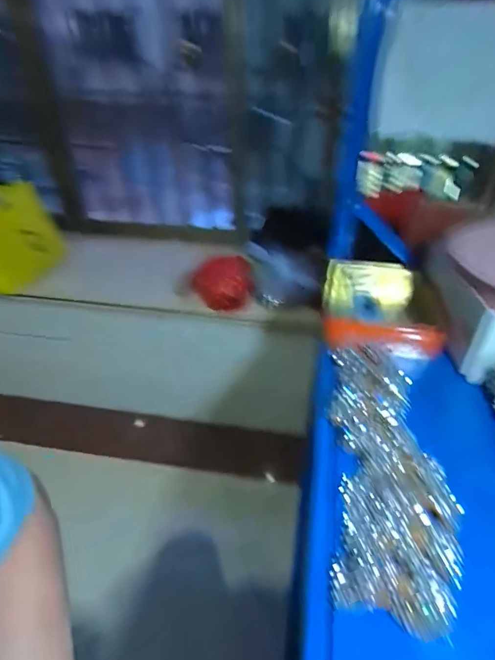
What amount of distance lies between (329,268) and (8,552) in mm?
749

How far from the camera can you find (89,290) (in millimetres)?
1531

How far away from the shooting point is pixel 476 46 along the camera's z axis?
704mm

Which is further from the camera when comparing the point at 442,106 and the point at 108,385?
the point at 108,385

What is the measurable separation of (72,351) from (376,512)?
1123 mm

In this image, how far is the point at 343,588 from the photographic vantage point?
1.134 feet

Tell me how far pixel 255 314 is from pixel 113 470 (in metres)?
0.709

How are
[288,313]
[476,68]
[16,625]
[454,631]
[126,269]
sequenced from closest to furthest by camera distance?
1. [16,625]
2. [454,631]
3. [476,68]
4. [288,313]
5. [126,269]

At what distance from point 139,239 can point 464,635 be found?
146.9 centimetres

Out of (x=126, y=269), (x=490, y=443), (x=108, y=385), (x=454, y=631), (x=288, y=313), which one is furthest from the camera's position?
(x=126, y=269)

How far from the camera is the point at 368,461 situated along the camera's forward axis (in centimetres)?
45.8

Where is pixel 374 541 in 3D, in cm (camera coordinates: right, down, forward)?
(12.7, 21.2, 37.9)

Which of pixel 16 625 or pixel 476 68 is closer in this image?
pixel 16 625

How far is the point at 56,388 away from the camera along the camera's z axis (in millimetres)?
1375

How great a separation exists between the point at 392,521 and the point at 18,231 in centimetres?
129.1

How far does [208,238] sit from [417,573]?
129.5 cm

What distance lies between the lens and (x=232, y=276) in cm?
104.4

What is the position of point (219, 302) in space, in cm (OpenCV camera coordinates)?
(-7.5, -7.3, 106.3)

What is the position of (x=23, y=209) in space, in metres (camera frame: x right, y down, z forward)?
(-0.665, -0.356, 1.179)

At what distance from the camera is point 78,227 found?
147.7cm

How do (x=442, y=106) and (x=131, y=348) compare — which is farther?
(x=131, y=348)

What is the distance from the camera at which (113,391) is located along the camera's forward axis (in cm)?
134.3

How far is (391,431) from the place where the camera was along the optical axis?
0.478 meters
